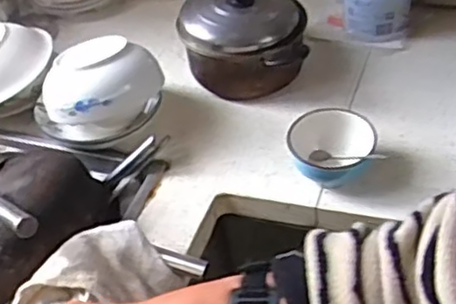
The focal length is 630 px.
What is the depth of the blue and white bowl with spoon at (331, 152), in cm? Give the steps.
Edge pixels: (286, 143), (377, 143)
True size parallel to the image plane ≈ 13.4 cm
Size in the image = 377 - 286 = 91 px
Depth = focal length × true size / size in the image = 630 × 13.4 / 91 = 92.8 cm
